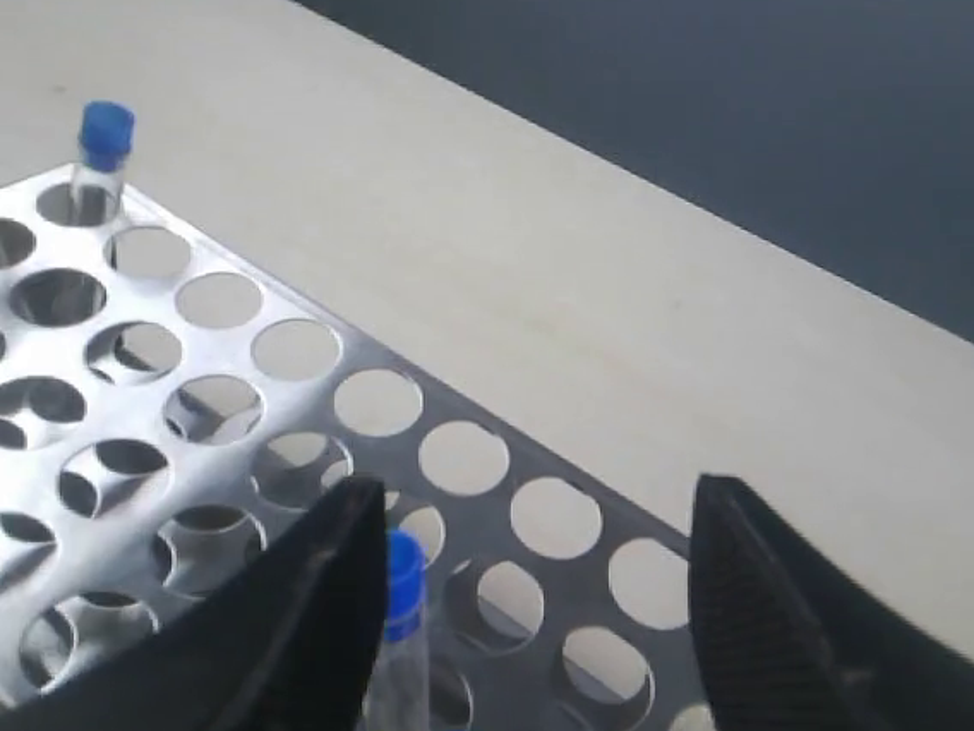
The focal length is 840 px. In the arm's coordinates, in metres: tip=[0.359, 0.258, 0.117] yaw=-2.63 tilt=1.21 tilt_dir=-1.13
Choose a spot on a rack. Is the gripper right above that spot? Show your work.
Rack: pixel (338, 373)
Spot straight below the gripper: (474, 705)
Offset right in the image ≈ -0.039 m
Offset up in the image ≈ 0.079 m
Image right, in the arm's axes = (cos(yaw), sin(yaw)) = (cos(-2.63), sin(-2.63)) = (-0.872, -0.490)
Image up, in the arm's axes = (-sin(yaw), cos(yaw)) = (0.490, -0.872)
Move = offset right × image right + offset up × image up = -0.039 × (-0.872, -0.490) + 0.079 × (0.490, -0.872) = (0.073, -0.050) m
New position = tip + move = (0.359, 0.258) + (0.073, -0.050) = (0.432, 0.208) m
Length of the move = √(0.073² + (-0.050)²) = 0.088 m
Lined up (within 0.02 m)? 0.088 ≥ 0.02, so no
